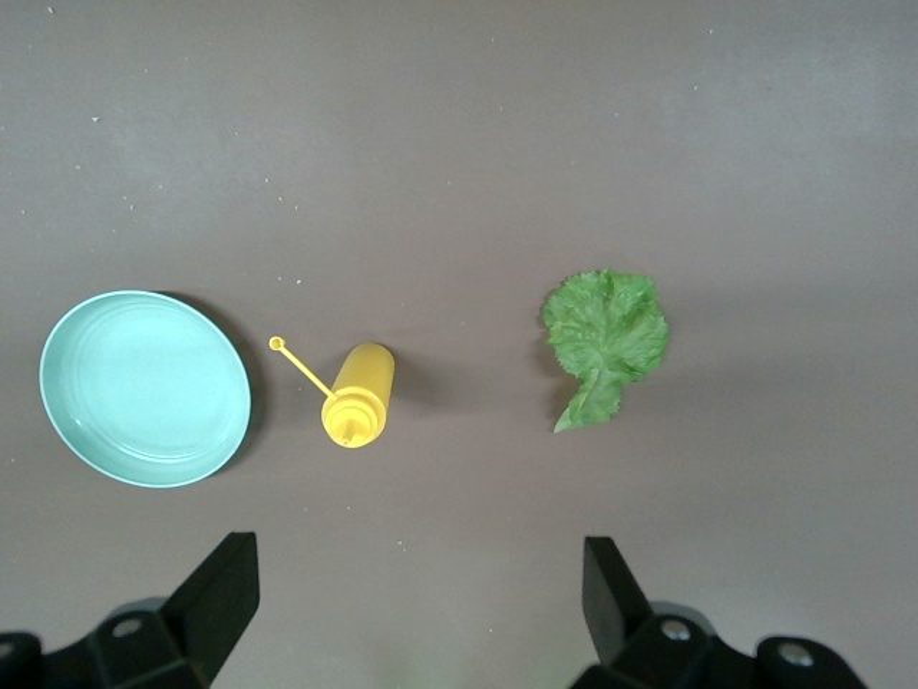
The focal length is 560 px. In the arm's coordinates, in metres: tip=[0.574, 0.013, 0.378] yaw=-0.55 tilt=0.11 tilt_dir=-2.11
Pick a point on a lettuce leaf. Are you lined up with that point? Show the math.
Lettuce leaf: pixel (604, 322)
Going straight down, the gripper lands at: (446, 320)
Error right in the picture ~ 0.149 m
Error up in the picture ~ 0.000 m
Picture right, in the arm's axes = (cos(yaw), sin(yaw)) = (cos(-0.55), sin(-0.55)) = (0.853, -0.523)
Picture up, in the arm's axes = (-sin(yaw), cos(yaw)) = (0.523, 0.853)
Move = error right * picture right + error up * picture up = 0.149 * (0.853, -0.523) + 0.000 * (0.523, 0.853) = (0.127, -0.078) m
Target = tip + move = (0.574, 0.013) + (0.127, -0.078) = (0.701, -0.065) m
Distance to move = sqrt(0.127**2 + (-0.078)**2) = 0.149 m
Lined up (within 0.02 m)? 0.149 >= 0.02, so no
